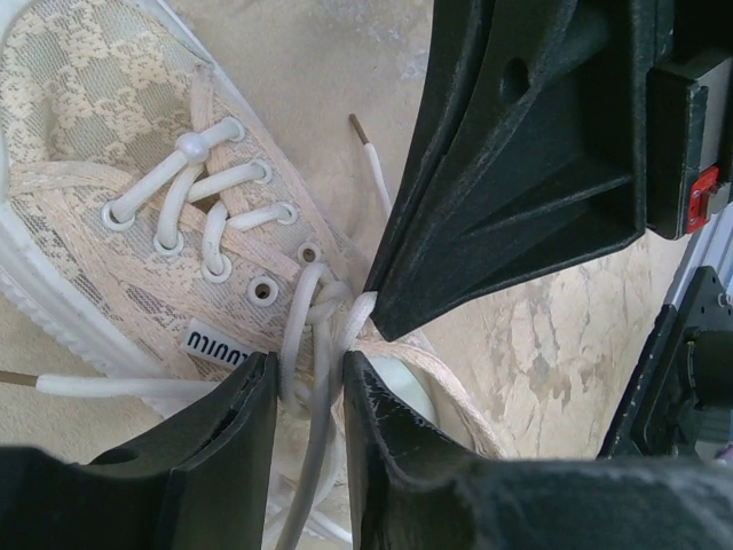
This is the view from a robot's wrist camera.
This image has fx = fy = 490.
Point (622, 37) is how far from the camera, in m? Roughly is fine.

about 0.10 metres

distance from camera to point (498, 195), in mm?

about 132 millimetres

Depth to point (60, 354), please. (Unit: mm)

about 163 millimetres

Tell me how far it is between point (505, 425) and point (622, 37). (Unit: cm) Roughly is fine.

about 24 centimetres

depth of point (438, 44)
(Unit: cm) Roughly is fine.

about 13 centimetres

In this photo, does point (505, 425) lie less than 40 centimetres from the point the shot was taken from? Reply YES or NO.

YES

